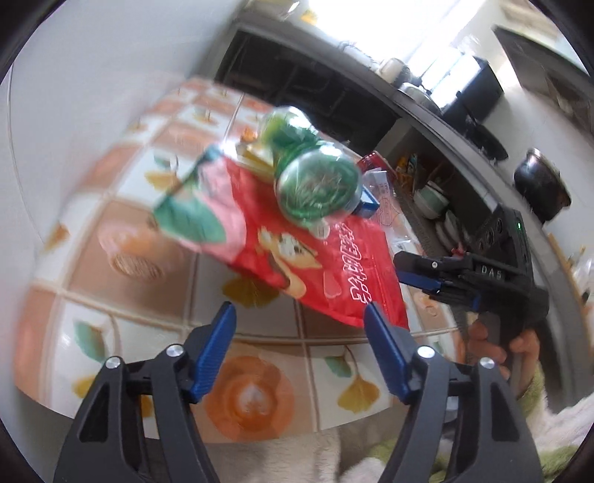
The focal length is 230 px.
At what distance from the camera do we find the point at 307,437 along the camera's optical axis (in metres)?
0.156

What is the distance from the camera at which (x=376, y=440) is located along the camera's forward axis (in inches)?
8.43

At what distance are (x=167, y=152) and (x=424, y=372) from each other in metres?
0.319

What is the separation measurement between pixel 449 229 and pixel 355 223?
35.56 inches

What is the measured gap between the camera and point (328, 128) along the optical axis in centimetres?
139.9

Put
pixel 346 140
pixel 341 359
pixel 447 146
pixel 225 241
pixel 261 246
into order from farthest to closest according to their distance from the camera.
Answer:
pixel 346 140 > pixel 447 146 > pixel 341 359 > pixel 261 246 > pixel 225 241

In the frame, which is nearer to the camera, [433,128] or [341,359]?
[341,359]

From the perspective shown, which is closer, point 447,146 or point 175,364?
point 175,364

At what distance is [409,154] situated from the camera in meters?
1.096

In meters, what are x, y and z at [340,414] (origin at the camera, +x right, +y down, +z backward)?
(0.038, 0.142, -0.163)

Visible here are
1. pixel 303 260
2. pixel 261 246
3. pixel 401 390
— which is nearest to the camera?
pixel 401 390

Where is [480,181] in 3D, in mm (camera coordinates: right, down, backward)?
(667, -259, -612)

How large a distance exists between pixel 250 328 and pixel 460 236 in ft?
3.146

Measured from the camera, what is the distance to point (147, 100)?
0.312 meters

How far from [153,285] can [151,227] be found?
5.5 cm

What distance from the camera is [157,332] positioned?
0.441 ft

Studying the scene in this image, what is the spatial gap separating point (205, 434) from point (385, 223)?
0.344 meters

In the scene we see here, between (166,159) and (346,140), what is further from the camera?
(346,140)

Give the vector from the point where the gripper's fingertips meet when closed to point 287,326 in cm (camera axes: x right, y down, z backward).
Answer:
(-0.8, 3.0, -6.3)

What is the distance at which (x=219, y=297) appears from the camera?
0.579ft

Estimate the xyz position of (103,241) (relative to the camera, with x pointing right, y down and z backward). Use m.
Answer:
(-0.161, -0.009, -0.141)

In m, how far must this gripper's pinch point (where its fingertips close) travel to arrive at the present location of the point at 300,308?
0.083

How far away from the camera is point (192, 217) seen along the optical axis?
119mm

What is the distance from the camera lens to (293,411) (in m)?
0.148

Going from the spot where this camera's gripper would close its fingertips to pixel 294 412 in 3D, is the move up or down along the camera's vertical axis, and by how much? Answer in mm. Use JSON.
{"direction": "down", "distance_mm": 90}

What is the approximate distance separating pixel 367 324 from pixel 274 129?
0.727 ft

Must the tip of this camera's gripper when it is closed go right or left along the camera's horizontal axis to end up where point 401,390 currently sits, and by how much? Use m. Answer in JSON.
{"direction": "right", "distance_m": 0.037}
